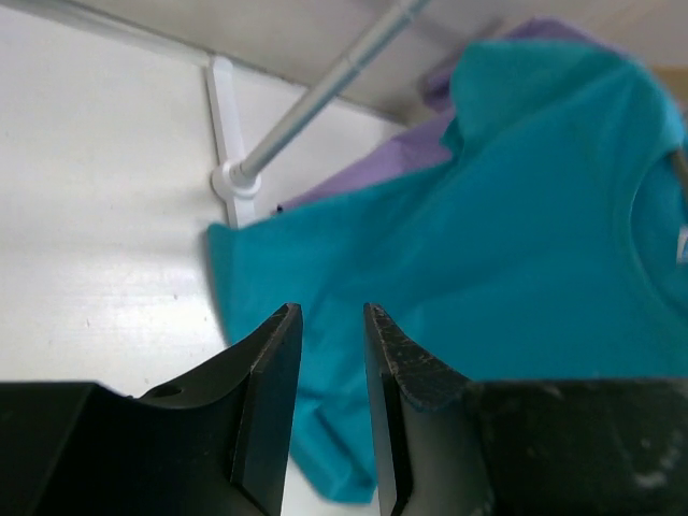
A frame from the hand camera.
If I'm looking through this camera, how far away is the spot at pixel column 127, row 225?
Its depth is about 0.463 metres.

If I'm looking through this camera, how far away is the spot at pixel column 158, row 77?
Its depth is about 0.544 metres.

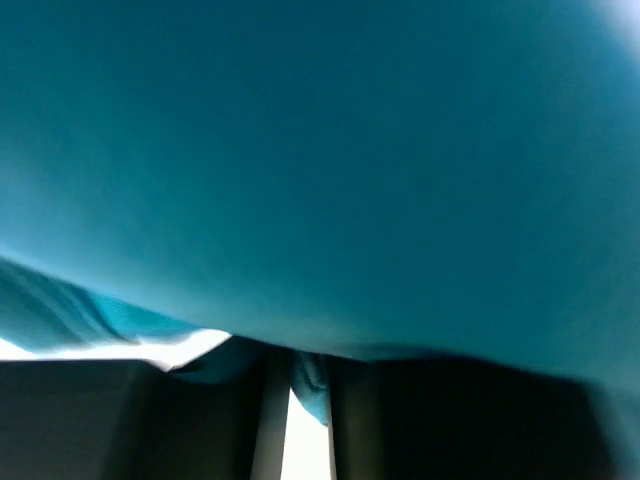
If I'm looking through this camera, how far away is the spot at pixel column 45, row 446?
Its depth is about 0.030 metres.

If I'm looking through this camera, how far away is the spot at pixel column 607, row 454?
Its depth is about 0.029 metres.

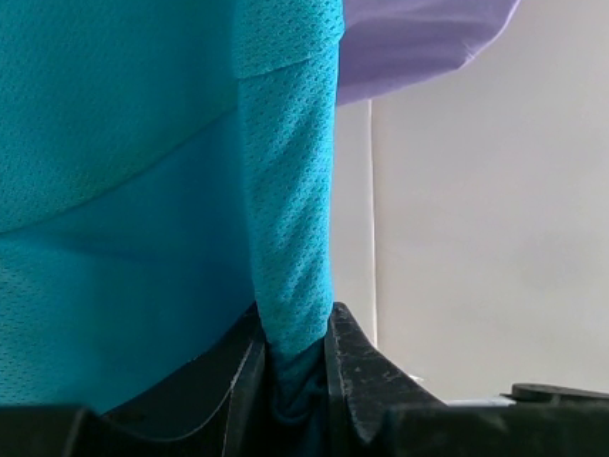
If I'm looking through this camera, how far away is the spot at pixel column 113, row 370?
Its depth is about 0.152 metres.

If I'm looking through this camera, how far away is the spot at pixel column 73, row 98?
Its depth is about 0.133 metres.

